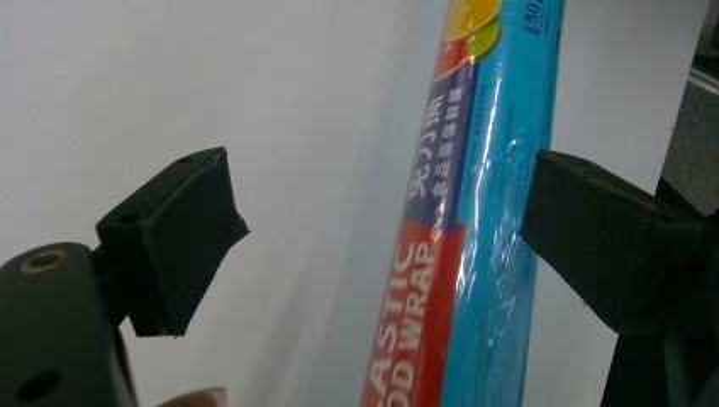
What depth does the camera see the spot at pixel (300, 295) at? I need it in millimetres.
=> 182 mm
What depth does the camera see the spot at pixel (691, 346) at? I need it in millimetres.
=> 62 mm
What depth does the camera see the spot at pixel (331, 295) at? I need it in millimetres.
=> 184 mm
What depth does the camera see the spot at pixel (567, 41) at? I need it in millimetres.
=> 244 mm
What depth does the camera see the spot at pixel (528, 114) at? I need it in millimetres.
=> 148 mm
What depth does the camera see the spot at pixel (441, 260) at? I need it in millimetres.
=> 133 mm
